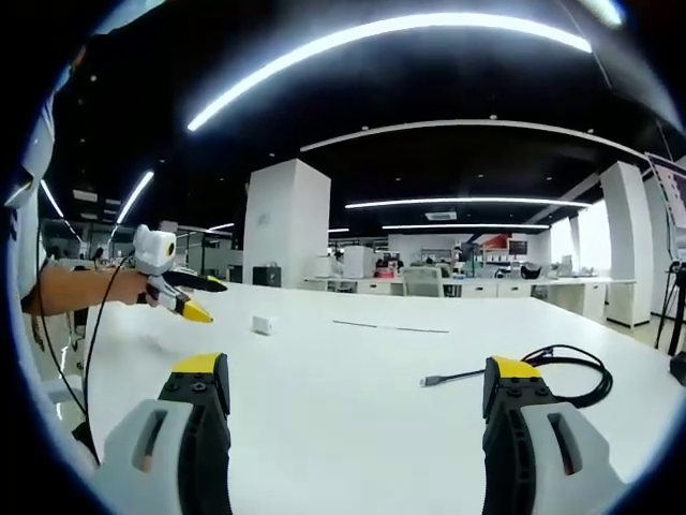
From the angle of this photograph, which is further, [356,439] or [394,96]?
[394,96]

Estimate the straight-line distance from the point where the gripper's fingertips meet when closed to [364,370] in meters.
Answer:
0.194

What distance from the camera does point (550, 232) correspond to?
14.745 feet

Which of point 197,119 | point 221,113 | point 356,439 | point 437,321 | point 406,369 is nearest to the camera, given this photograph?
point 356,439

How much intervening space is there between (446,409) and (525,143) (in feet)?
12.670

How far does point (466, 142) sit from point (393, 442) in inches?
143.63

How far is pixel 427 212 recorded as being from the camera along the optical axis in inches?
200.61

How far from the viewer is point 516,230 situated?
193.94 inches

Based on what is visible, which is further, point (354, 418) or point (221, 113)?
point (221, 113)

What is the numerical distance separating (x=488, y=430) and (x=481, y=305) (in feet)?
2.904

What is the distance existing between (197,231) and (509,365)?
6.867m

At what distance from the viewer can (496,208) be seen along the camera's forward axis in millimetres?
4755

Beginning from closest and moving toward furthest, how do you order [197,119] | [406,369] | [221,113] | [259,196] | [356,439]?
[356,439] → [406,369] → [197,119] → [221,113] → [259,196]

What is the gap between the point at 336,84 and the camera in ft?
6.158

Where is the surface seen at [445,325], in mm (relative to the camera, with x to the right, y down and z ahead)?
(229, 164, 534)

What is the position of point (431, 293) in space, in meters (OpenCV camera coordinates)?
(0.745, 0.315, 2.143)

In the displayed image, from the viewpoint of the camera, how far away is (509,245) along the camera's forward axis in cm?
459.9

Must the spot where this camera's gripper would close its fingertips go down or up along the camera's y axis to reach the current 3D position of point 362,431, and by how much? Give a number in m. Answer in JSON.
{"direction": "down", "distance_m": 0.095}

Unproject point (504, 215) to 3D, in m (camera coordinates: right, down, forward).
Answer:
(3.836, -1.204, 4.880)

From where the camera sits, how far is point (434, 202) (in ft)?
16.029

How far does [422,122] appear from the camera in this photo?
2.394 m

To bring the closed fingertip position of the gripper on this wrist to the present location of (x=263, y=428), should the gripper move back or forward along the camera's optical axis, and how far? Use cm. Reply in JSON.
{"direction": "forward", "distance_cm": 2.1}

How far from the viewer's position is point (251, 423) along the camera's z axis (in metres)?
0.153

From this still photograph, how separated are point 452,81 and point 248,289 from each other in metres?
2.709

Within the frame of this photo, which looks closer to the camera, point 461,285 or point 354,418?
point 354,418

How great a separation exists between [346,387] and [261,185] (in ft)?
12.814

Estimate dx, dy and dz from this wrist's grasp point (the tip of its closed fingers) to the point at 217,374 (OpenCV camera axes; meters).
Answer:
(-0.078, -0.001, -0.045)
